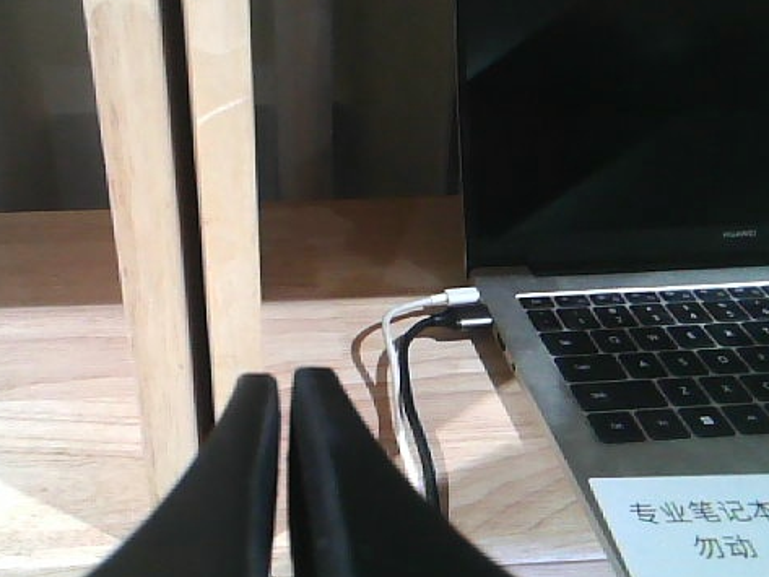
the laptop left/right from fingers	right: 200 mm
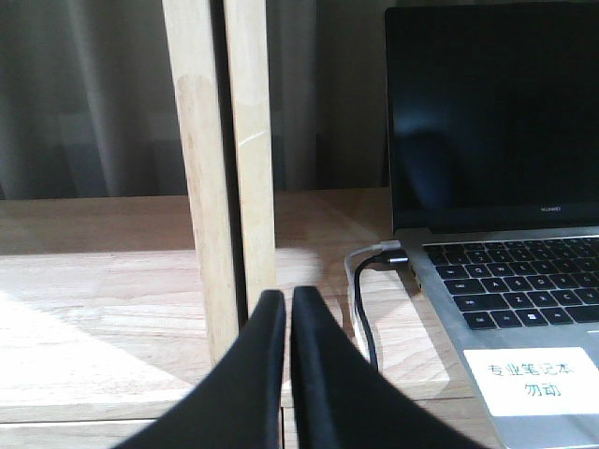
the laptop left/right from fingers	right: 200 mm
